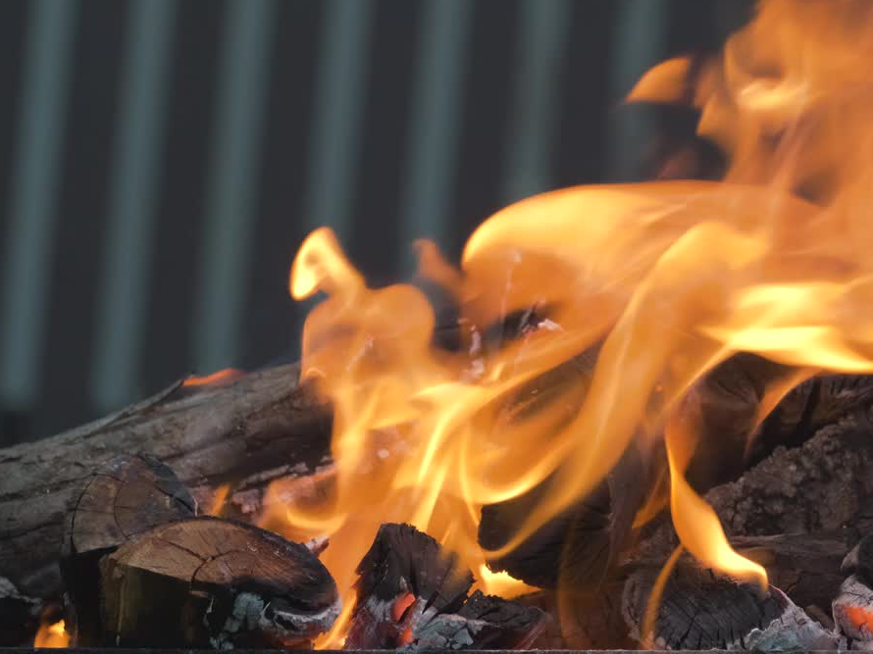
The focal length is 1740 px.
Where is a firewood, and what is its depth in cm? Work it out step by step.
Position in the image: (214, 587)
Endpoints: (104, 585), (337, 592)
Apparent span = sqrt((337 - 104)**2 + (592 - 585)**2) = 233 px
True span ~ 8.1 cm
Depth = focal length * true span / apparent span = 1740 * 8.1 / 233 = 60.5 cm
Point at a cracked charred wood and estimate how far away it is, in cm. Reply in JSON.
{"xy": [827, 472], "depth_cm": 75.3}
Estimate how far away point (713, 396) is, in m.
0.731
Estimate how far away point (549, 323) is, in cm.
73.6
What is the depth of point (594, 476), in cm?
67.5
